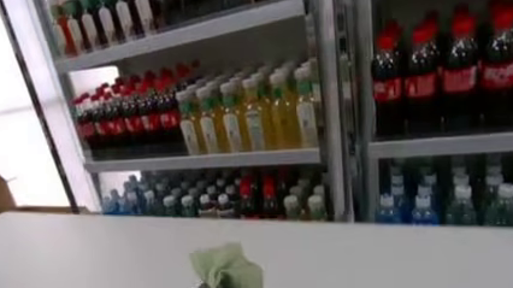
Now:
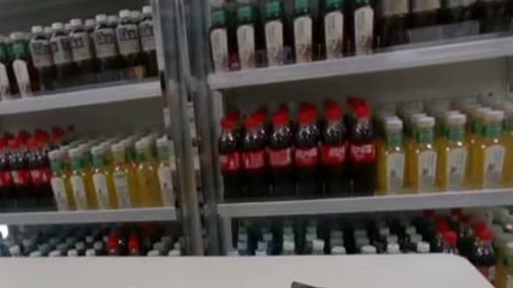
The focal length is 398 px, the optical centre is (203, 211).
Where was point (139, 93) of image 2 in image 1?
[273, 15]
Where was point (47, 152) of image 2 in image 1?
[174, 93]
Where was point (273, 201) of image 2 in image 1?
[446, 137]
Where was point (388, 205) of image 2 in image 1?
out of view
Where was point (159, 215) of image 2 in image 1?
[298, 157]
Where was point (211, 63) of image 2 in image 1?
out of view
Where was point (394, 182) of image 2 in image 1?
out of view
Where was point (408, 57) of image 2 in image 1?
out of view
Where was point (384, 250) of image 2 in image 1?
out of view
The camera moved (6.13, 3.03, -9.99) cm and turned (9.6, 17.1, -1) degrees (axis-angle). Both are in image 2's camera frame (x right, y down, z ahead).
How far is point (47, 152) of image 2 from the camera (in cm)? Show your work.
Same point in image 1: (174, 93)
Lens distortion: small
With the camera's turn undone = (174, 93) rotated by (-9.6, -17.1, 1) degrees = (53, 156)
Disparity in x = 53 - 47 = 6 px, too small to triangulate
Depth by eye ≈ 126.9 cm
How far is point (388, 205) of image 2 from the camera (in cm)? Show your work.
Same point in image 1: out of view, so can't triangulate
Depth by eye ≈ 103.4 cm
